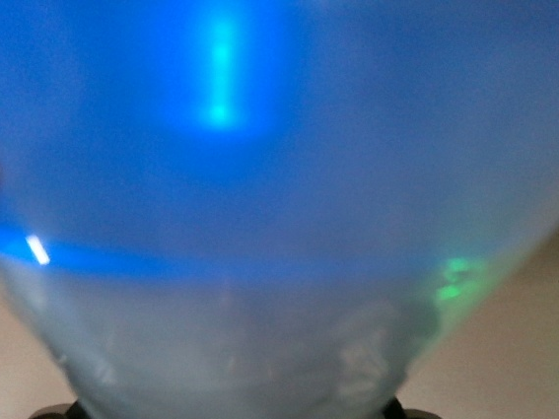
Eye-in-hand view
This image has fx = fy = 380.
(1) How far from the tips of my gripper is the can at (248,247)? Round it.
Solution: 6 centimeters.
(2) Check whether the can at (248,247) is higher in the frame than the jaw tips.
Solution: Yes.
